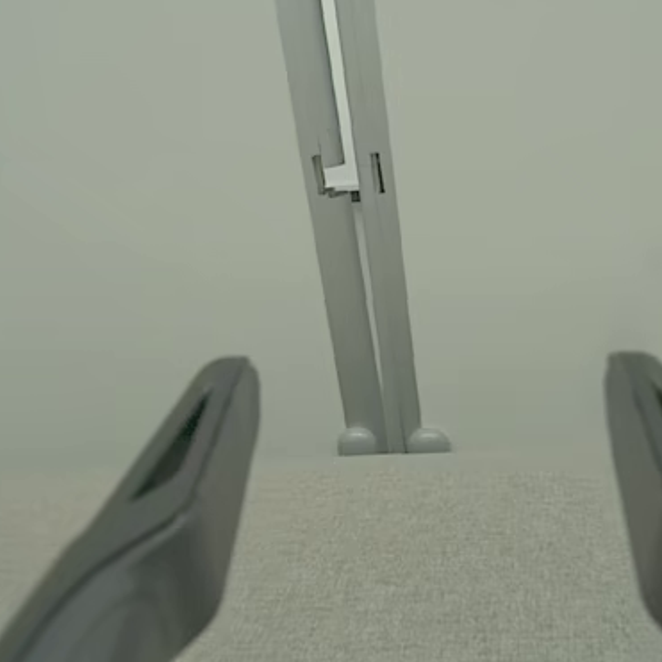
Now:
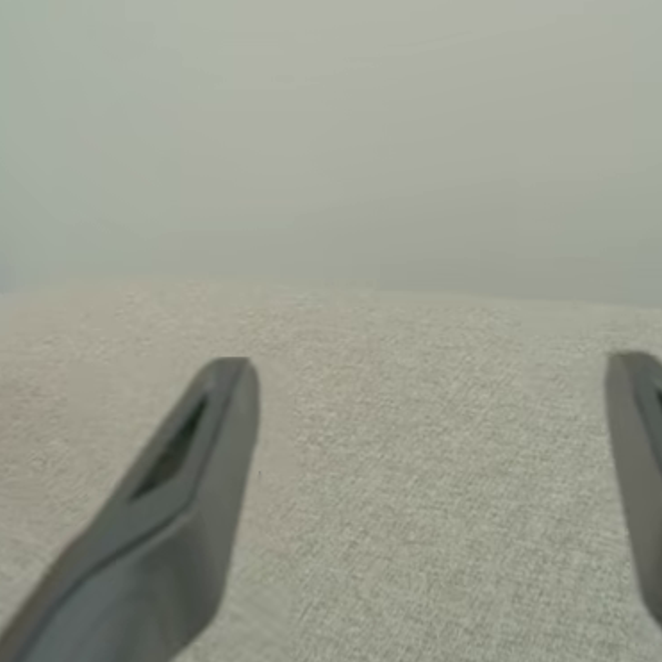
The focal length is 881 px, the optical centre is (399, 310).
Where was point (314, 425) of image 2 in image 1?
out of view
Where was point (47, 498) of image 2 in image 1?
out of view
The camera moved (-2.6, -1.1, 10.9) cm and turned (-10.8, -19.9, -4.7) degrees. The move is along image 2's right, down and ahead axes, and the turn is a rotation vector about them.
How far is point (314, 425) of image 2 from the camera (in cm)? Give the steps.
Match in image 1: out of view, so can't triangulate
Depth by eye ≈ 37.7 cm
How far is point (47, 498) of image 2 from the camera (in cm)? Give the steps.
Match in image 1: out of view, so can't triangulate
Depth by eye ≈ 36.3 cm
